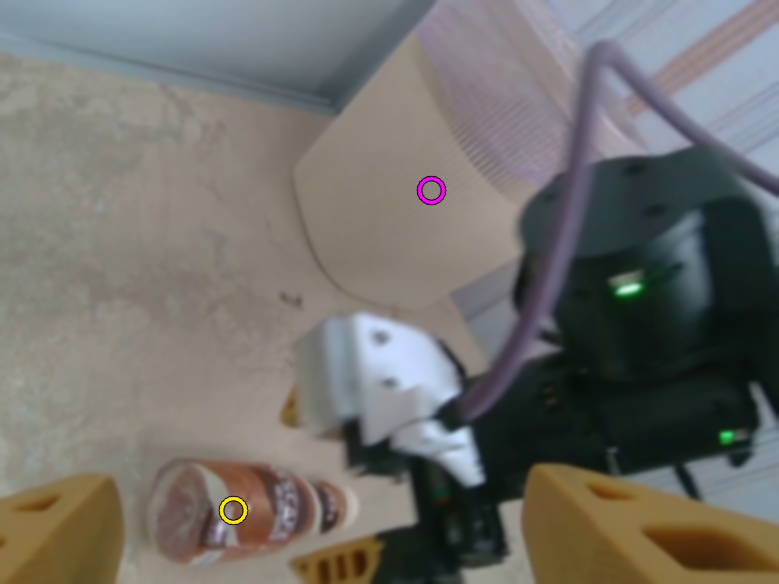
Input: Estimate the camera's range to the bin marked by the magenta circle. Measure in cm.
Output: around 52.4 centimeters
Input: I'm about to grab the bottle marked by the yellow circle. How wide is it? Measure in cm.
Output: around 5.2 centimeters
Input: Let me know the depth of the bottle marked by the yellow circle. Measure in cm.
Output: around 32.4 centimeters
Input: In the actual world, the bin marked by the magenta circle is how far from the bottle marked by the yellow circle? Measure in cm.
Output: around 32.9 centimeters
